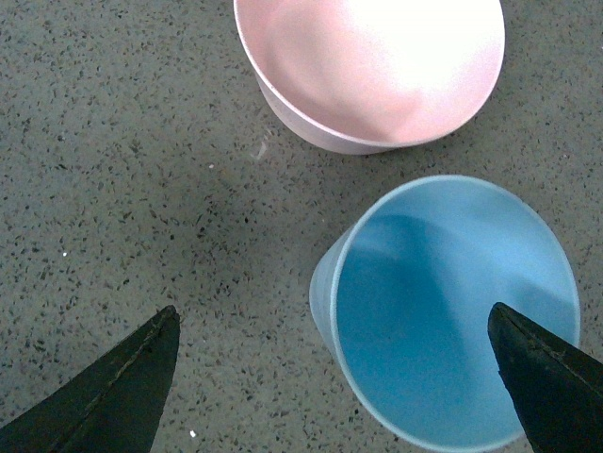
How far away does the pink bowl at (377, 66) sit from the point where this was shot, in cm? I'd say 19.7 cm.
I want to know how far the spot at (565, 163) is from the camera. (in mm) Approximately 212 mm.
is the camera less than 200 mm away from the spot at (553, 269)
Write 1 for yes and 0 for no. 1
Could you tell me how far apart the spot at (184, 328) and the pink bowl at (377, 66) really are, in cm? Approximately 16.2 cm.
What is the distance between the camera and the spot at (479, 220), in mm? 124 mm or so.
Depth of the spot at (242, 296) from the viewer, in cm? About 16.8 cm.
